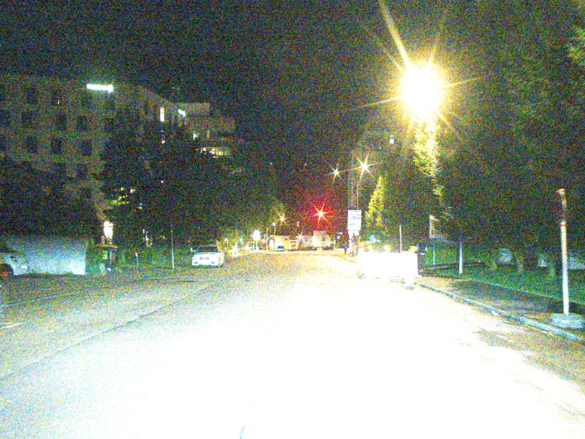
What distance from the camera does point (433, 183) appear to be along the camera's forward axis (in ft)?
124

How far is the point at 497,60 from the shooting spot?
2460 centimetres

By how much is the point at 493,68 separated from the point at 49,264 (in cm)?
2210

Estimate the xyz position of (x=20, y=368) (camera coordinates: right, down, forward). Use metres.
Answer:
(-3.26, 1.69, 9.61)

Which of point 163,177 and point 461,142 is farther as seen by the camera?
point 163,177

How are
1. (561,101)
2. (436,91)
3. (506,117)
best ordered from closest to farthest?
(561,101)
(506,117)
(436,91)

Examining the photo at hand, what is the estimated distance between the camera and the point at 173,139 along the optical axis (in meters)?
57.4

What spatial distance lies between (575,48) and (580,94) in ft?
2.94

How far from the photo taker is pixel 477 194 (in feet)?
95.0

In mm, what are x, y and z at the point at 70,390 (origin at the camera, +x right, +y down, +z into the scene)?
(-2236, 1637, 8084)

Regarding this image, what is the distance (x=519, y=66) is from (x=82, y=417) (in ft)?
55.7

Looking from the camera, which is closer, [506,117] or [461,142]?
[506,117]

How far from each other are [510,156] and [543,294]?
4049 mm

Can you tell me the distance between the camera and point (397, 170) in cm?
5864

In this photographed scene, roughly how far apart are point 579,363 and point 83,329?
814 cm

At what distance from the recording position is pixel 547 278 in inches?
1096

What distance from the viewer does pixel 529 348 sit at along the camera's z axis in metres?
11.9

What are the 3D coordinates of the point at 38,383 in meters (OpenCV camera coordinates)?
(-2.68, 1.65, 8.49)

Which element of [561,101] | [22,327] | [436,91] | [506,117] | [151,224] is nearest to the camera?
[22,327]

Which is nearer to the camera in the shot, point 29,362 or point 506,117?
point 29,362

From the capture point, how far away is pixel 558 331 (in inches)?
570

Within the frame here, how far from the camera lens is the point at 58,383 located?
8.58m

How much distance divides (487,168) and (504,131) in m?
1.19
